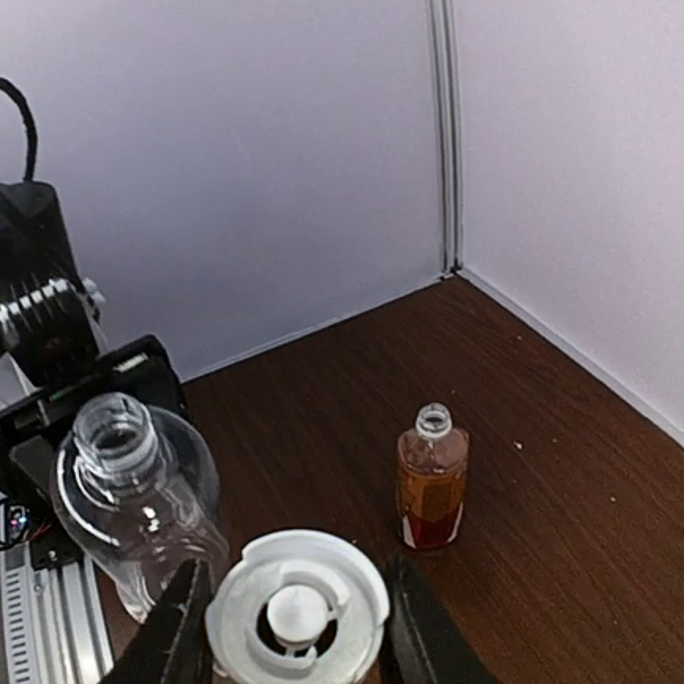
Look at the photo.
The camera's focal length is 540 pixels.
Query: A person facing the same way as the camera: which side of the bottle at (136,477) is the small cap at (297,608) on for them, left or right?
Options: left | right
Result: right
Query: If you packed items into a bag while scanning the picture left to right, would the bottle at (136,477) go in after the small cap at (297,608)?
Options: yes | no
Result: no
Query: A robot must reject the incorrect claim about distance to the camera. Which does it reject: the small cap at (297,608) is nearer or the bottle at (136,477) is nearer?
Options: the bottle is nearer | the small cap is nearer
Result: the bottle is nearer
